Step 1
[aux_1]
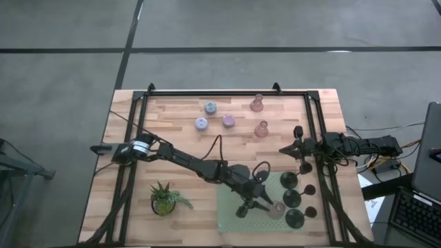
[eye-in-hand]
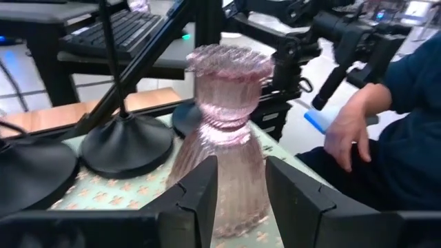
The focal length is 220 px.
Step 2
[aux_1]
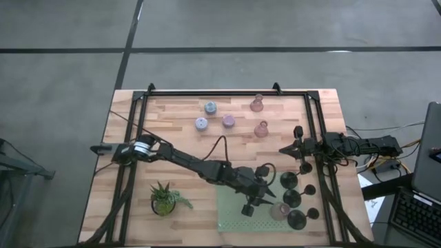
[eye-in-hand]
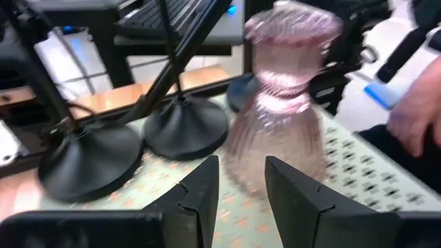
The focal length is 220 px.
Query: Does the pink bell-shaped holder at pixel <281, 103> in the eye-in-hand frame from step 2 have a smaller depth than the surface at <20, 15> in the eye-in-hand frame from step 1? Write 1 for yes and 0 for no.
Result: 1
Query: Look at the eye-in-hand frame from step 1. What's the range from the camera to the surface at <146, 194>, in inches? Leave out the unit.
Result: 5.7
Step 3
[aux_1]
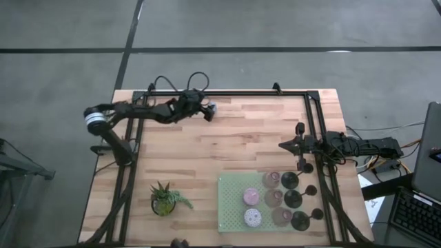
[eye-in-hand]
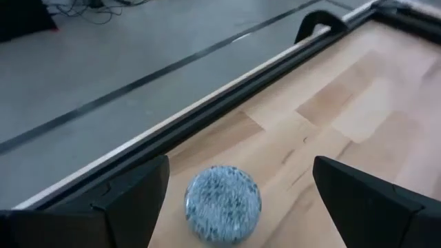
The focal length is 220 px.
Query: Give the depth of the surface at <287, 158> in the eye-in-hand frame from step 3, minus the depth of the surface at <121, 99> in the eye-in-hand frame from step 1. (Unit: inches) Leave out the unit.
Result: 3.5
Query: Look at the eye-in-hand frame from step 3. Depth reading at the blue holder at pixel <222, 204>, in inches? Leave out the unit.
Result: 6.7
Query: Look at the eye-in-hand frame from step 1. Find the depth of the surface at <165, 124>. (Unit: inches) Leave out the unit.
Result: 7.6
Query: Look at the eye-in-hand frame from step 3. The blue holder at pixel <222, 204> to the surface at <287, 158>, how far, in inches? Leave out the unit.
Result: 4.1
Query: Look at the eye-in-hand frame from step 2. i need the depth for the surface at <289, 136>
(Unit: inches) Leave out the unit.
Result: 4.9
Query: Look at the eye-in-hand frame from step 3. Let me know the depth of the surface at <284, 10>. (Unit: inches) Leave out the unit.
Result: 88.9
